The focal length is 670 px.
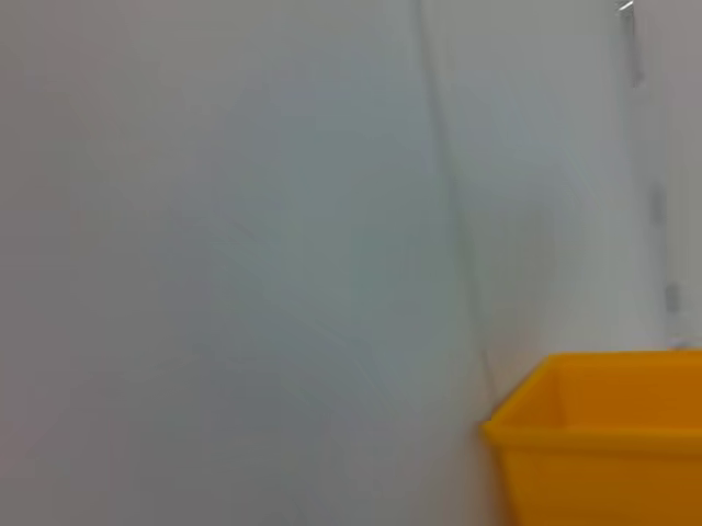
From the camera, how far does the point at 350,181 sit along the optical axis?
1.270 feet

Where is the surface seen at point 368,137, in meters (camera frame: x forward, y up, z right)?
(0.401, 0.077, 0.015)

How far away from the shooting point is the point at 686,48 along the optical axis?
2.316ft

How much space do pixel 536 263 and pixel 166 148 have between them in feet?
1.15

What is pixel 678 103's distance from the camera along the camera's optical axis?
72.6 cm

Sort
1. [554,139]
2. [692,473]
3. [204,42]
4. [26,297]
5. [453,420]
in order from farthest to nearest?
[554,139] → [453,420] → [692,473] → [204,42] → [26,297]

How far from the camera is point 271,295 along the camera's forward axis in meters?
0.34

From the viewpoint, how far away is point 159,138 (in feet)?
0.97

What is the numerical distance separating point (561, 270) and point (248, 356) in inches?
13.81

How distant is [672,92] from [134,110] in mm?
634

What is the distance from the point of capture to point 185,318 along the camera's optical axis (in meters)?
0.30

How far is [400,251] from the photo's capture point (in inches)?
16.45

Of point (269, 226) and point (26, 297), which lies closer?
point (26, 297)

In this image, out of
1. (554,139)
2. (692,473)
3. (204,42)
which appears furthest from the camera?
(554,139)

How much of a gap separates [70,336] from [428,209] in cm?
25.0

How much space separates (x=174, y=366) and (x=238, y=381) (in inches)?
1.43

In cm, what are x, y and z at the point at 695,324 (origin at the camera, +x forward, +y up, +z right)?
(78.6, -6.9, 41.0)

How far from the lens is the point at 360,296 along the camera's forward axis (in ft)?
1.27

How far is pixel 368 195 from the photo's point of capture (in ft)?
1.30

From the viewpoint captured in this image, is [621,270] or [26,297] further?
[621,270]

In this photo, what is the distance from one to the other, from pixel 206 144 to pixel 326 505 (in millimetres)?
199

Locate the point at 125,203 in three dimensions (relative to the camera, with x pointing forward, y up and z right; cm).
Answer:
(28.3, 2.6, -9.2)

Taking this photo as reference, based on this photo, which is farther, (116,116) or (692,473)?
(692,473)
